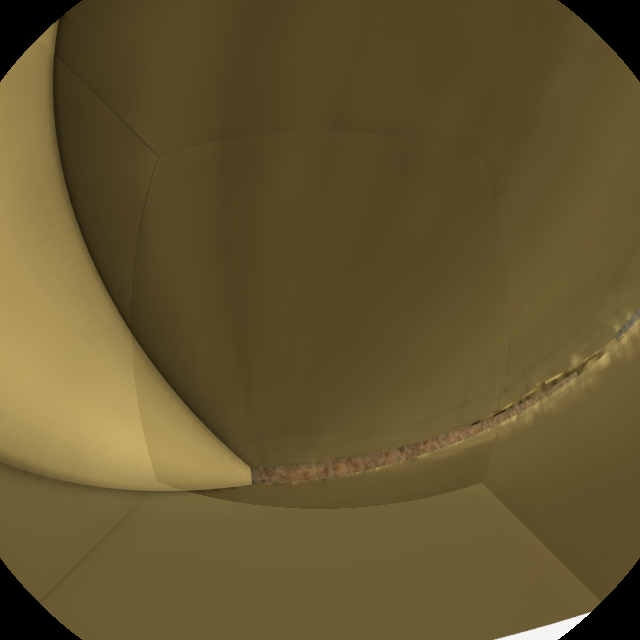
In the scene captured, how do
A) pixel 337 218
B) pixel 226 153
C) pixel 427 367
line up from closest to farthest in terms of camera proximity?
pixel 226 153 → pixel 337 218 → pixel 427 367

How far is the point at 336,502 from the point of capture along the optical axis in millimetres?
91

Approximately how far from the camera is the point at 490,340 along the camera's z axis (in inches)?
10.60

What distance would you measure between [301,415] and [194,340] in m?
0.256

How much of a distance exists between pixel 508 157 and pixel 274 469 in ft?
5.777

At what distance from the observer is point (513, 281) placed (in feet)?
0.568

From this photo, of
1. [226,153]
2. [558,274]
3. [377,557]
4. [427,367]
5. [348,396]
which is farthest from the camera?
[348,396]

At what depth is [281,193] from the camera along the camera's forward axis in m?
0.097

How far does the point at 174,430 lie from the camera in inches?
8.95

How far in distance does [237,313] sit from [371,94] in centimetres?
14.7

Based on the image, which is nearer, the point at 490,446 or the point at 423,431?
the point at 490,446

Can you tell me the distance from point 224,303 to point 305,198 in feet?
0.278

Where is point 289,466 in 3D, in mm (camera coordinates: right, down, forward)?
(-209, 1002, 1426)

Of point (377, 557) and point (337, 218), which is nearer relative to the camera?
point (377, 557)

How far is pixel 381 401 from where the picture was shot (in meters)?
0.382

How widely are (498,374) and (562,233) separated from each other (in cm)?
43.0

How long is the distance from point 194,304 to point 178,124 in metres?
0.109

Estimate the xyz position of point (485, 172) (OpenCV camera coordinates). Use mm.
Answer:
(91, -81, 92)

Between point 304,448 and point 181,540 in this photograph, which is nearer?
point 181,540

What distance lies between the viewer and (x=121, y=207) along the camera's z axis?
8.0cm

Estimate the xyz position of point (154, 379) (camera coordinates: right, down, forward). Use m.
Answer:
(-0.162, 0.058, 0.192)

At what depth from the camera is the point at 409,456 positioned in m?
1.602

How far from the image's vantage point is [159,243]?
102mm
